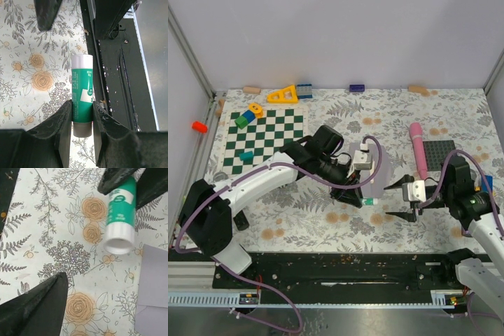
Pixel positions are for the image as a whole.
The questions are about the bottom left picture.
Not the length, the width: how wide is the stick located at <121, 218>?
About 19 mm.
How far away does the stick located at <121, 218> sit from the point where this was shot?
About 155 mm.
